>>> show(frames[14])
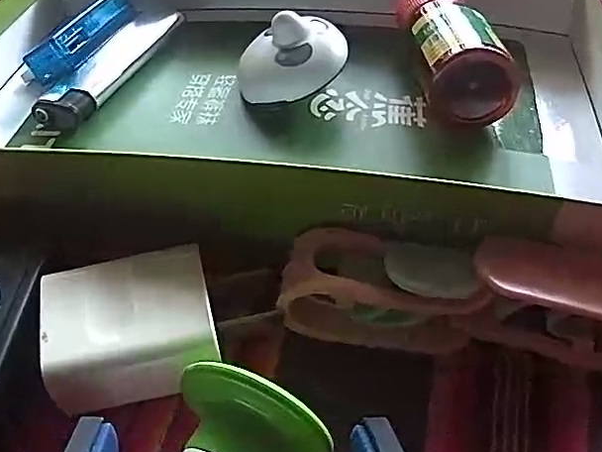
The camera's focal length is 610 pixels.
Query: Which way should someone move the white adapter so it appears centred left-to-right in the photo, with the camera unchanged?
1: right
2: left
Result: 1
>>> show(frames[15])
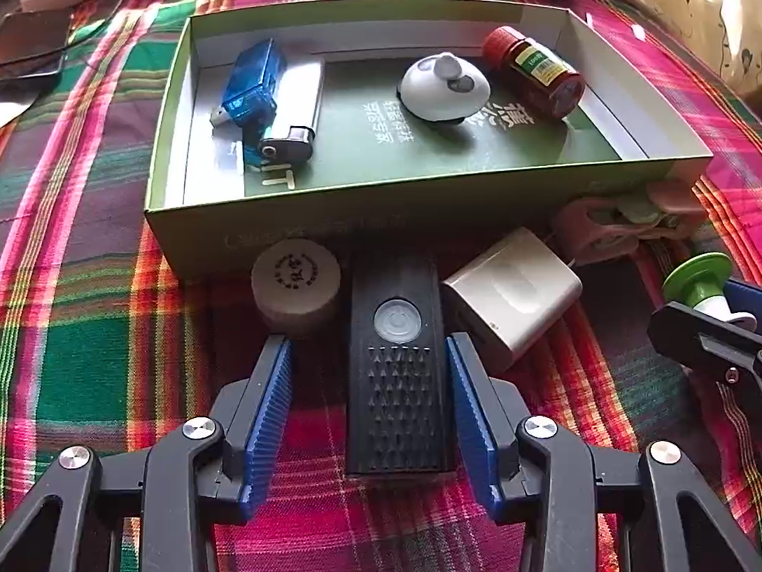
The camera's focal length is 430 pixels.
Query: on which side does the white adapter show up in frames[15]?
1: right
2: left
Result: 1
